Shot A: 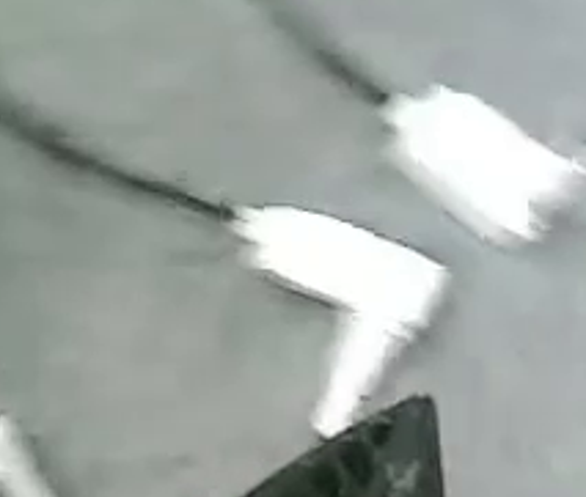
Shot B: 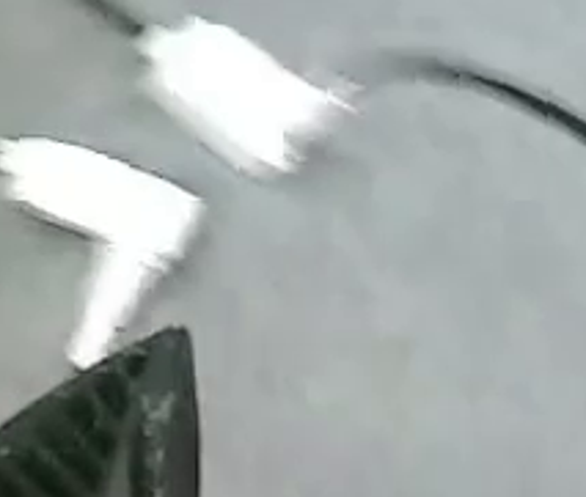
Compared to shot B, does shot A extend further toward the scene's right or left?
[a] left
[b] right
a
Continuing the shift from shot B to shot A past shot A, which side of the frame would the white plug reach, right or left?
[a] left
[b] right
b
